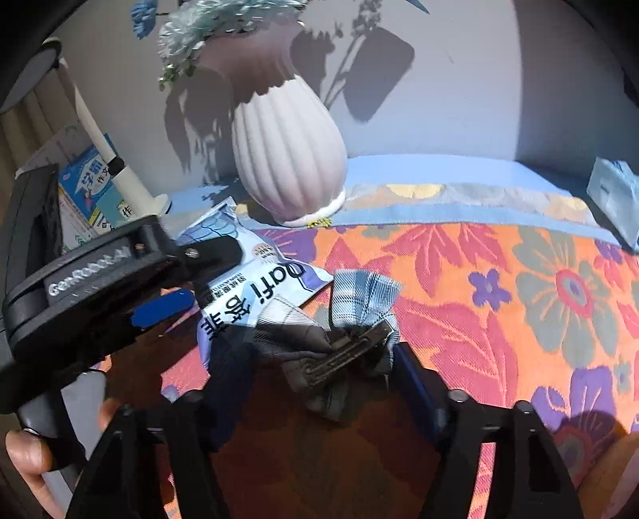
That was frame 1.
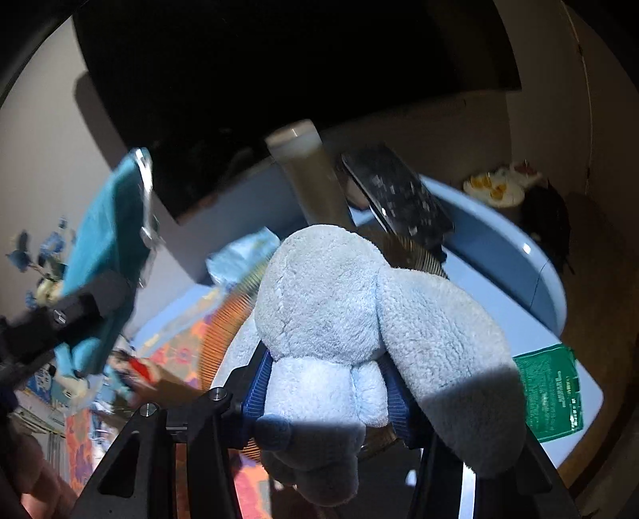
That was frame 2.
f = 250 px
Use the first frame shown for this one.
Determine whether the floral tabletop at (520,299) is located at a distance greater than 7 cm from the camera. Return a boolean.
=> True
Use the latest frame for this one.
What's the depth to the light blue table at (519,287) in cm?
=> 21.3 cm.
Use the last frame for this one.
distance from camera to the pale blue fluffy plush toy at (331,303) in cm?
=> 9.0 cm.
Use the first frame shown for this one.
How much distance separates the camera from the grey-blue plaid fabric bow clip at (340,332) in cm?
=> 12.3 cm.
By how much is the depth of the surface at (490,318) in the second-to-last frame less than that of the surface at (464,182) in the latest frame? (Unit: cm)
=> 52.2 cm.
